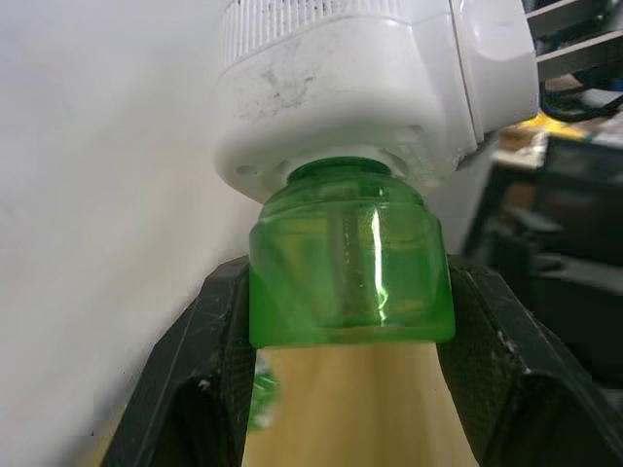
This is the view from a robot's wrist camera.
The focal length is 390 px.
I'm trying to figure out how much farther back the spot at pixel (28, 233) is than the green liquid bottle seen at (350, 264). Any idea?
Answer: around 13.1 cm
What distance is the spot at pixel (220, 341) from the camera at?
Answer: around 6.1 cm
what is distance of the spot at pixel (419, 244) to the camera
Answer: around 7.0 cm
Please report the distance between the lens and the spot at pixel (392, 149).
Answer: around 7.6 cm
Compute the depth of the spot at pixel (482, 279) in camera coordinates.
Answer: around 7.1 cm
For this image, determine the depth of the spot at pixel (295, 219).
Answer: around 6.9 cm
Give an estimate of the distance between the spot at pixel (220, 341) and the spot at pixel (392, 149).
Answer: around 4.8 cm
